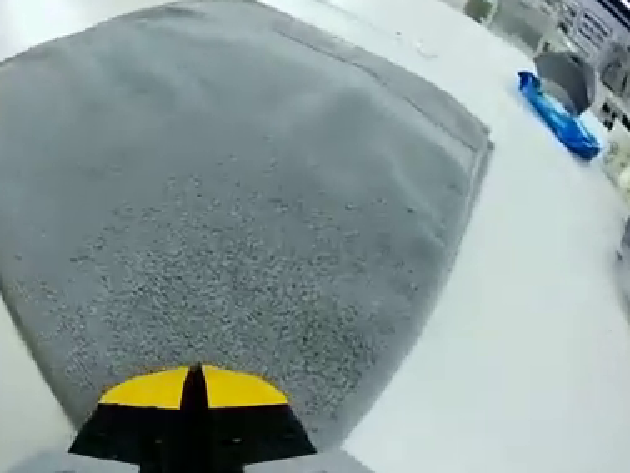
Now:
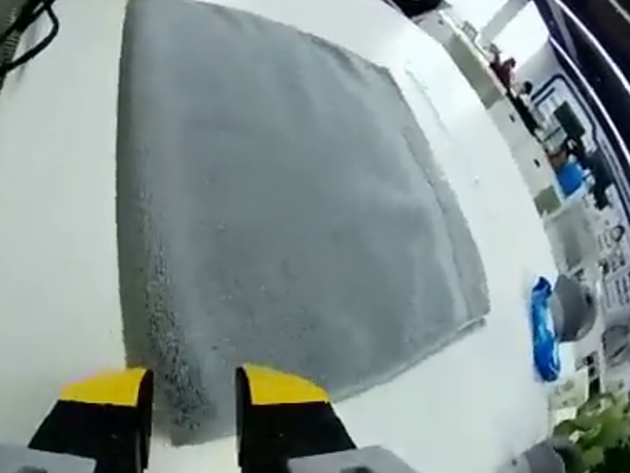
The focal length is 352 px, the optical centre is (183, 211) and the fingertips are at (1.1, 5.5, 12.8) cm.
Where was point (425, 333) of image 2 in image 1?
[446, 212]
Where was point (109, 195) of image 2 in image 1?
[4, 319]
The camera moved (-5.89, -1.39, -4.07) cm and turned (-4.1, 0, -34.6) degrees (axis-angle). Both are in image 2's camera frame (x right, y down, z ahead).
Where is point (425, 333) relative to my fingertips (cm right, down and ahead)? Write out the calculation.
Match in image 1: (446, 212)
Lens distortion: too large to triangulate
Depth by eye ≈ 20.9 cm
Right of the camera ≈ 18.4 cm
Down from the camera ≈ 9.3 cm
From the fingertips = (right, down, depth) - fingertips = (18.4, 9.3, 20.9) - (1.1, 5.5, 12.8) = (17.3, 3.8, 8.1) cm
Between the fingers? no
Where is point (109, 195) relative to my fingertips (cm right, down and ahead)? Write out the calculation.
Match in image 1: (4, 319)
Lens distortion: too large to triangulate
Depth by eye ≈ 17.3 cm
Right of the camera = (x - centre x) · depth / focal length = (109 - 183) · 17.3 / 352 = -3.6 cm
Down from the camera = (y - centre y) · depth / focal length = (195 - 211) · 17.3 / 352 = -0.8 cm
From the fingertips = (right, down, depth) - fingertips = (-3.6, -0.8, 17.3) - (1.1, 5.5, 12.8) = (-4.7, -6.3, 4.5) cm
Between the fingers? no
